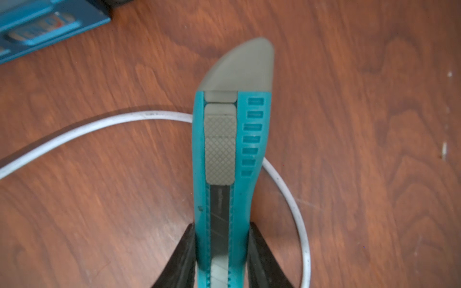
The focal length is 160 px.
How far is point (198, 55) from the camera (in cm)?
8.4
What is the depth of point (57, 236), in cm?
10.6
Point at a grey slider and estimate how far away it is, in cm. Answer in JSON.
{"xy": [219, 149], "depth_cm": 7.0}
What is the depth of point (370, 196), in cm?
9.2
